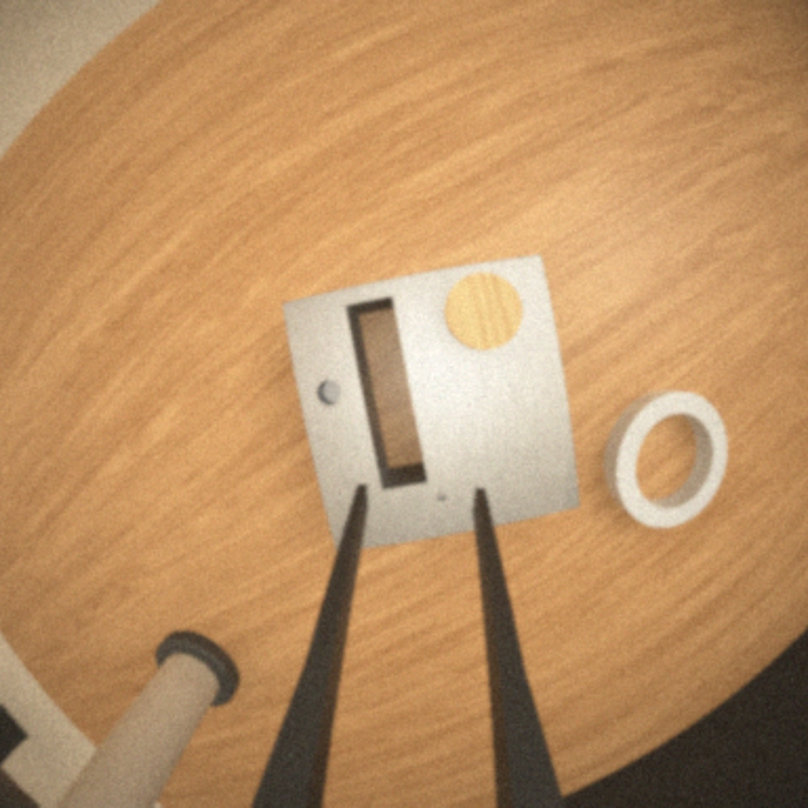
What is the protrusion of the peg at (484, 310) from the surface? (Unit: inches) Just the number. 0.3
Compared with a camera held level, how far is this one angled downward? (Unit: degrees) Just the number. 84
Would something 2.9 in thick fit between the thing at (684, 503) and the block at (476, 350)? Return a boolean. false
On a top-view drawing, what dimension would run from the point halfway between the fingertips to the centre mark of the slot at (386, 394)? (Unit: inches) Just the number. 1.2
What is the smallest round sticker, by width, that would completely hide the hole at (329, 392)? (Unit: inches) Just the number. 0.6
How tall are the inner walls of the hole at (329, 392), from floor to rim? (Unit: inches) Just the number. 0.6
